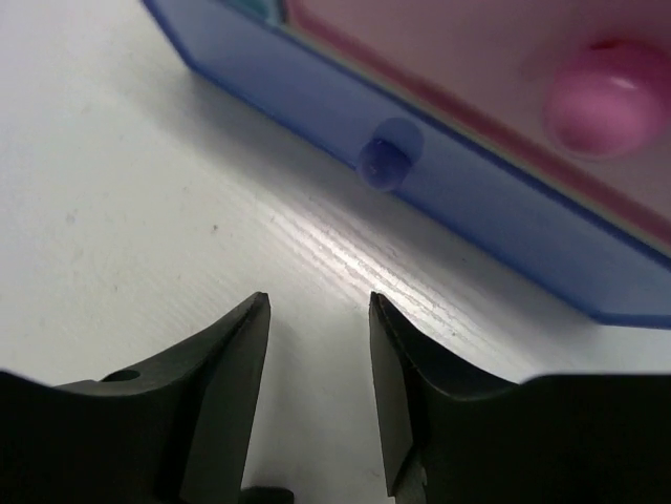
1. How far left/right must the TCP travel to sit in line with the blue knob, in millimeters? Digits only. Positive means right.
+23
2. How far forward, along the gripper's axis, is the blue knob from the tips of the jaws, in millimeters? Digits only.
34
